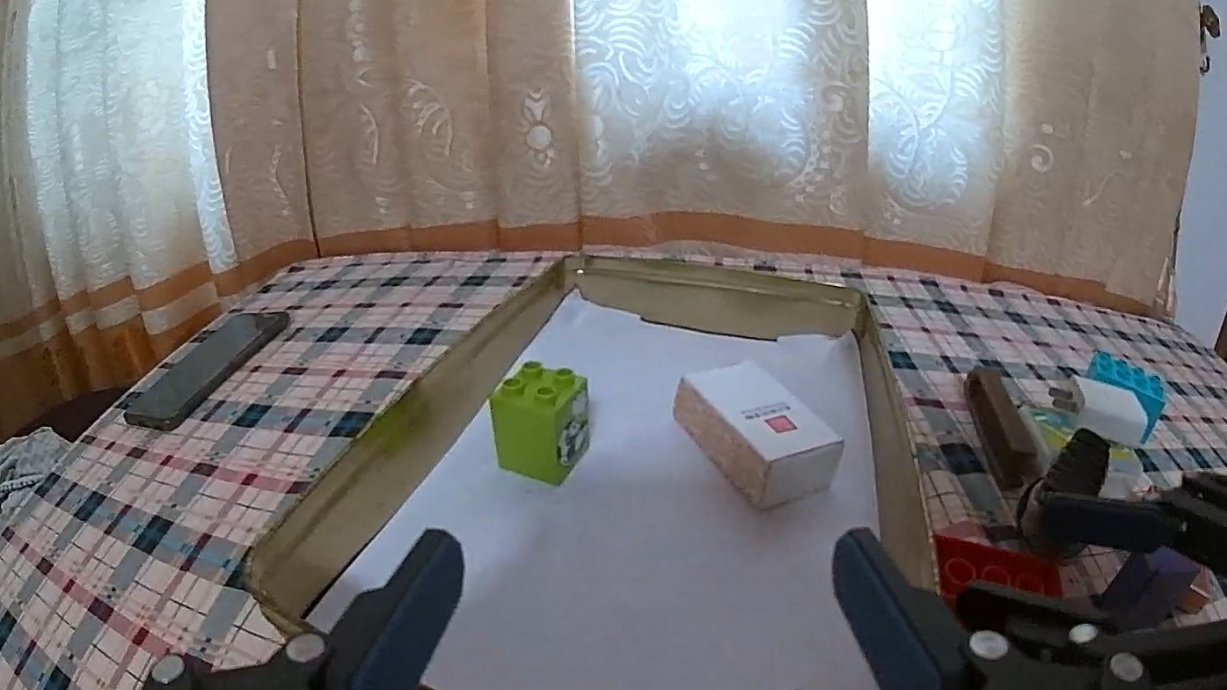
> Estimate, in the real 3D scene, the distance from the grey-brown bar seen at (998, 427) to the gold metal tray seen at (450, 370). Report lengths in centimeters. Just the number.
28
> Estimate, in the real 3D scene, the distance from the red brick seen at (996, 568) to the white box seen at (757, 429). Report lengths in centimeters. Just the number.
11
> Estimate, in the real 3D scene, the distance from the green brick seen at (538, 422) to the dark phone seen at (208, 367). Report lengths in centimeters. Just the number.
30
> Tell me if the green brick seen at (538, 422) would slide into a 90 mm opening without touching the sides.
yes
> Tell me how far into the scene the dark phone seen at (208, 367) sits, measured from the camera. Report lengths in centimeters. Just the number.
30
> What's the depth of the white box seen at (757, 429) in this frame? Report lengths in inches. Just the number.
9
